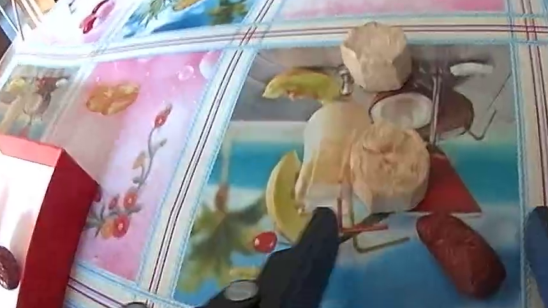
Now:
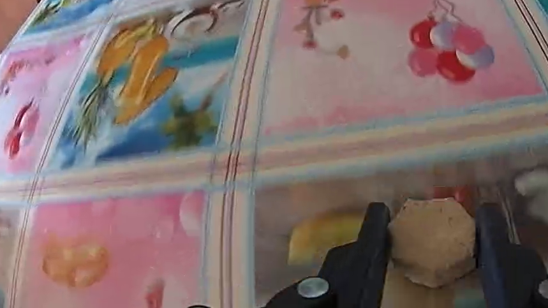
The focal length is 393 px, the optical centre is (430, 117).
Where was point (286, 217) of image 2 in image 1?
[273, 68]
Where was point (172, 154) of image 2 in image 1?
[209, 27]
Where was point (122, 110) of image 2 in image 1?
[182, 1]
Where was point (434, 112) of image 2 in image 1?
[407, 13]
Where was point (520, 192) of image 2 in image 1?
[453, 74]
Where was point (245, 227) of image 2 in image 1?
[242, 74]
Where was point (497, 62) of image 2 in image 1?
out of view
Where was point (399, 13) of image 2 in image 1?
out of view
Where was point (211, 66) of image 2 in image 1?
out of view
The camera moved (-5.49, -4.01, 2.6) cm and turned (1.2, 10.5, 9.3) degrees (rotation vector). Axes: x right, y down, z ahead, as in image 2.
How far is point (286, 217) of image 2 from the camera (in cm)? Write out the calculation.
In image 1: (273, 68)
Lens distortion: too large to triangulate
Depth by eye ≈ 13.0 cm
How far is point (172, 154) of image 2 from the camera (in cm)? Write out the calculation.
In image 1: (209, 27)
Lens distortion: too large to triangulate
Depth by eye ≈ 14.5 cm
